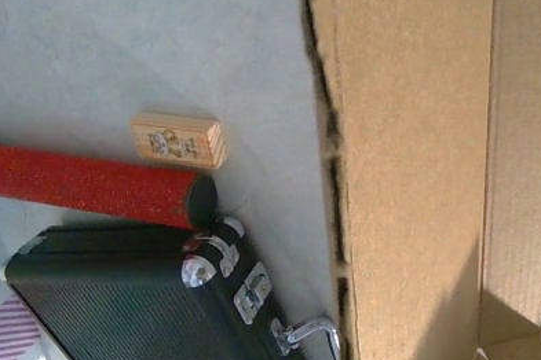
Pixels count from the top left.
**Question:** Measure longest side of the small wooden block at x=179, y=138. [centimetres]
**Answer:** 6.1 cm

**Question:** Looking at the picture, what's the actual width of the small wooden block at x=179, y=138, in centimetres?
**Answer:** 3.2 cm

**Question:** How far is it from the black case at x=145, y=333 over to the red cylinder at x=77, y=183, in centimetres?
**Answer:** 11.9 cm

